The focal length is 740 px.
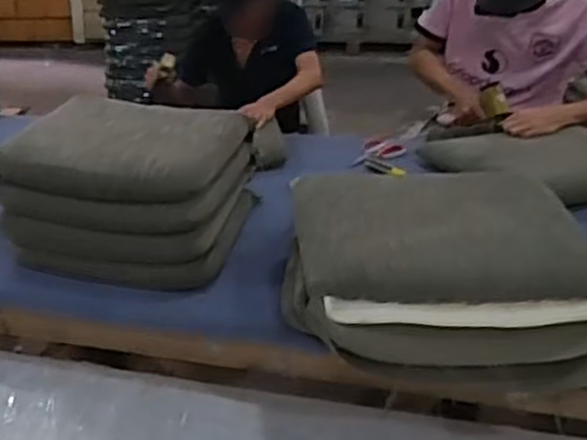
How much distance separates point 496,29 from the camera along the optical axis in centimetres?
221.7

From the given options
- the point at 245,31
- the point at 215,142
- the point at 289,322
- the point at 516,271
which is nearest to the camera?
the point at 516,271

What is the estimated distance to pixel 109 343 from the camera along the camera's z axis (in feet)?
4.688

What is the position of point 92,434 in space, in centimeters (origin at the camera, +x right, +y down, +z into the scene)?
(-33.9, 36.4, 121.7)

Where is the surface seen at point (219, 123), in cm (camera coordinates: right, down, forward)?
(-15.5, -19.7, 152.4)

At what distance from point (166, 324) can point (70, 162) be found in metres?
0.357

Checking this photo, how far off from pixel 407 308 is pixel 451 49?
1.342 m

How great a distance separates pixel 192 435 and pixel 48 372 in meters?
0.330

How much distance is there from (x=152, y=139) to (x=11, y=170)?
0.916 ft

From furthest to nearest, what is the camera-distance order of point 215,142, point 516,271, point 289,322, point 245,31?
point 245,31, point 215,142, point 289,322, point 516,271

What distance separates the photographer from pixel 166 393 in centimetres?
134.2

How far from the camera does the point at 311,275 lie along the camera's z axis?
45.63 inches

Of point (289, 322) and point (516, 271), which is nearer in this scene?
point (516, 271)

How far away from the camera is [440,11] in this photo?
2288 mm

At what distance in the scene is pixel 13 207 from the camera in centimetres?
138.1

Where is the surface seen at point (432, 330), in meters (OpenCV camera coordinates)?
(0.192, 0.161, 1.163)

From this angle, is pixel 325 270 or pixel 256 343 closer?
pixel 325 270

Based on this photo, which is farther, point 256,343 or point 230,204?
point 230,204

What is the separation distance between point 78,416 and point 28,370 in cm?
18.5

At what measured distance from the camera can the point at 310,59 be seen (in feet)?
7.690

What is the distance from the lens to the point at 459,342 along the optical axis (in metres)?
1.170

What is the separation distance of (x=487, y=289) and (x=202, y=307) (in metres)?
0.498

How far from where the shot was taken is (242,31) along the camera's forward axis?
2368 millimetres
